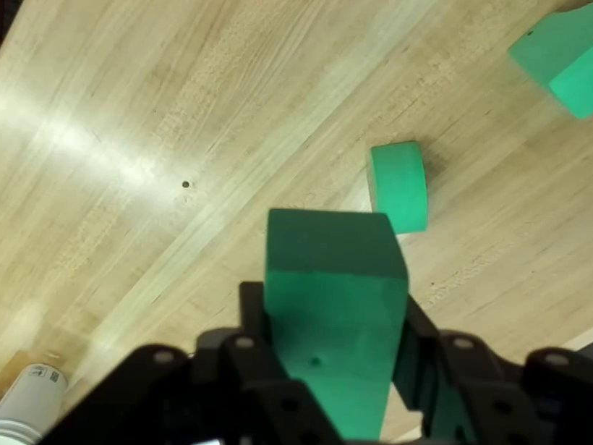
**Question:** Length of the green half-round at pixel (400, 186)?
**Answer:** approximately 7.3 cm

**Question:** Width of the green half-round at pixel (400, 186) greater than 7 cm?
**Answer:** nope

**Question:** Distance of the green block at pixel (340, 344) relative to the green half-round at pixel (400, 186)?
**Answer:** approximately 29.7 cm

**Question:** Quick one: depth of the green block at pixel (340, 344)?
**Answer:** approximately 14.7 cm

